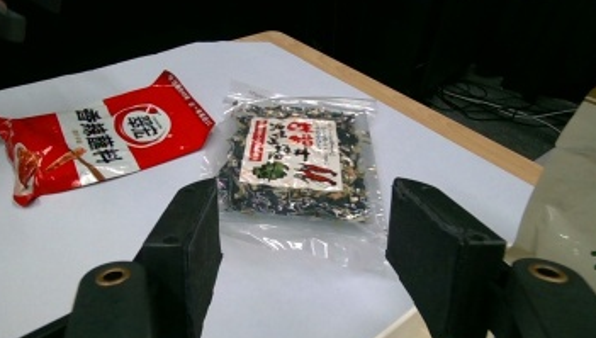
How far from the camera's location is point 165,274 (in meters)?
0.067

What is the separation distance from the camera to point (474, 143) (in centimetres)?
48.5

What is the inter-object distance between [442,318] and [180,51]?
611mm

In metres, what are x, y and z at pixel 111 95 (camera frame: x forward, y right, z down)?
(0.483, -0.252, -0.099)

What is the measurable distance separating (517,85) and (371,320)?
6.798 ft

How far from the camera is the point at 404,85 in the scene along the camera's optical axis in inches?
66.46

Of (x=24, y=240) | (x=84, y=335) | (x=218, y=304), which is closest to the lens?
(x=84, y=335)

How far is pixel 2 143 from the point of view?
394 mm

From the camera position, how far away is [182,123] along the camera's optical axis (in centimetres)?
43.8

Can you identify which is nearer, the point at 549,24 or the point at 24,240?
the point at 24,240

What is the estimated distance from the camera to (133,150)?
0.400 metres

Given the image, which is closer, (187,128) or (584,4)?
(187,128)

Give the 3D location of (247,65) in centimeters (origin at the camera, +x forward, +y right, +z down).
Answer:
(57.5, -8.0, -16.1)

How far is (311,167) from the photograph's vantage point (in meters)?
0.375

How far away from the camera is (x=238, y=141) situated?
396 mm

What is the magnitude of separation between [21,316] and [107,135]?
220mm

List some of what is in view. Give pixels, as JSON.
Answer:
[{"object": "clear packet", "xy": [296, 162]}]

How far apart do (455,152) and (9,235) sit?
45.9cm
